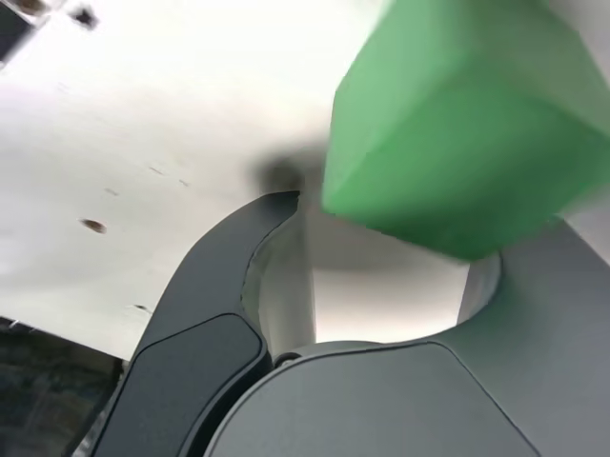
Depth estimate for the surface at (315, 179), please. Measure in centimeters.
Answer:
Around 12.6 cm
So which is further, the surface at (358, 416) or the surface at (172, 50)?
Answer:
The surface at (172, 50)
How much more depth does the surface at (48, 202) have than the surface at (248, 333) (centimeters)?
Answer:
Around 8.8 cm
What's the camera's distance to the surface at (417, 288) (centimeters)?
Answer:
Around 18.2 cm
what depth is the surface at (35, 117) at
Measure in centimeters.
Answer:
Around 11.9 cm
